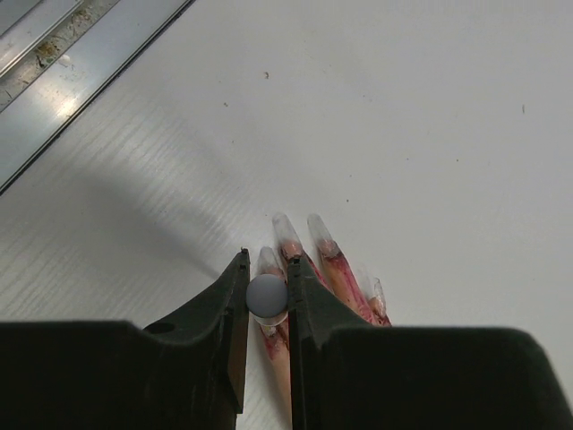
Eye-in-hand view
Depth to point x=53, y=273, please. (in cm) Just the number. 15
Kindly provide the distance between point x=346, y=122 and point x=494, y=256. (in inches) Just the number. 7
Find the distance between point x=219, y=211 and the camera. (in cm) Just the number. 18
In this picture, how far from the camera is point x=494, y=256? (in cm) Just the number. 29
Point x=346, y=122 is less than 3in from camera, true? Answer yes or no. no
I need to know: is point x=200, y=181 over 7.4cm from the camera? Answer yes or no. yes
